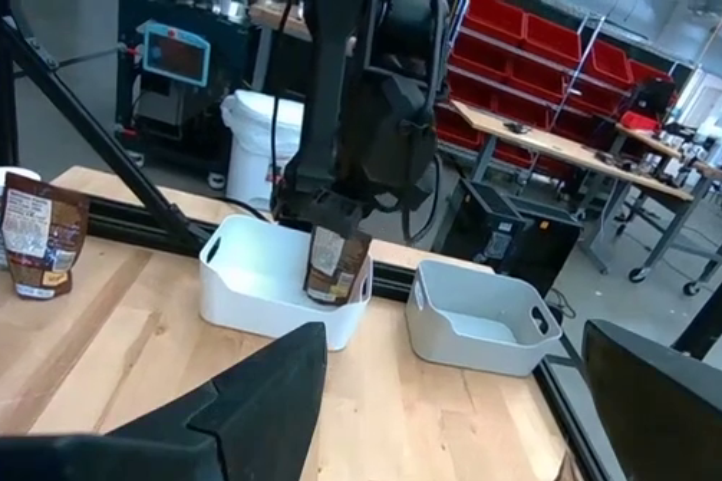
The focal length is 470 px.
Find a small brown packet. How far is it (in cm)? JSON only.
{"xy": [45, 208], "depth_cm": 45.9}
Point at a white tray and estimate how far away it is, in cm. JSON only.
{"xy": [257, 302], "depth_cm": 49.6}
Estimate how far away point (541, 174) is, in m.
4.894
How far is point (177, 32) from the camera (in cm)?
217.1
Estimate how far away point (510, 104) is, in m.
4.170
